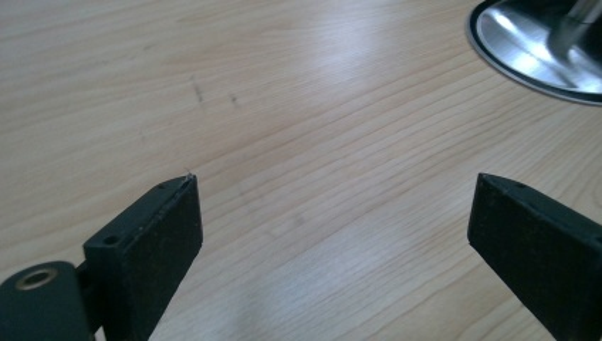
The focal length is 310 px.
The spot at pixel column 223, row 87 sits 21.9 centimeters from the camera.
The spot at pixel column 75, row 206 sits 16.7 centimeters from the camera.
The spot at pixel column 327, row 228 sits 15.7 centimeters from the camera.
